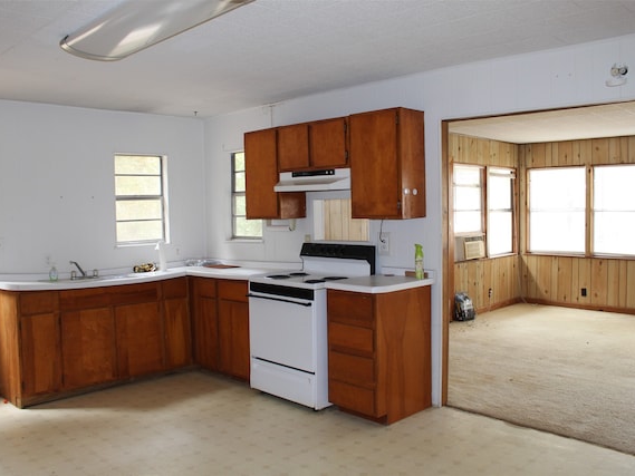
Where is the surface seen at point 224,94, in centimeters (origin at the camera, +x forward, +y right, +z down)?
(476, -78, -121)

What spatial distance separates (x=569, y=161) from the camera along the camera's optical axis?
8.10 metres

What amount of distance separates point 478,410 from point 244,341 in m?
1.92

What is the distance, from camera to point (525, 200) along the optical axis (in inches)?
336

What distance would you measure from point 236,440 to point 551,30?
310 cm

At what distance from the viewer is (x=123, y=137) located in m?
5.41

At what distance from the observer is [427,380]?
4.15 metres

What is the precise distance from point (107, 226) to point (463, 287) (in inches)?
177

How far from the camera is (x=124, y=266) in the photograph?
17.7 ft

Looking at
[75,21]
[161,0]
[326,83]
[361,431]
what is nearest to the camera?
[161,0]

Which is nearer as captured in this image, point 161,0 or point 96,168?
point 161,0

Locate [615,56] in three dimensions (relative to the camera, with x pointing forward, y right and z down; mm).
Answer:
(3332, 1749, -1068)

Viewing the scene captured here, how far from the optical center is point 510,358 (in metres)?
5.48

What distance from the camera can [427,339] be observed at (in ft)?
13.6

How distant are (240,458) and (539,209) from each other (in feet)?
21.7

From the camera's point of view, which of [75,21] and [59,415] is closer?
[75,21]

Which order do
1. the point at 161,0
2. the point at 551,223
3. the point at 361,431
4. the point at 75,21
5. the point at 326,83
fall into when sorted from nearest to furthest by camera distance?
1. the point at 161,0
2. the point at 75,21
3. the point at 361,431
4. the point at 326,83
5. the point at 551,223

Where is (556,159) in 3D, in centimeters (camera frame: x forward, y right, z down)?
(822, 346, -113)

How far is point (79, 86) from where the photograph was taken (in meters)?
4.31

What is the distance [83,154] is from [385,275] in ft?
9.67

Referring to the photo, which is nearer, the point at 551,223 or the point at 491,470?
the point at 491,470

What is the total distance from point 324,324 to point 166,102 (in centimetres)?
249

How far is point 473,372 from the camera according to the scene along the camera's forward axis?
4.99 meters
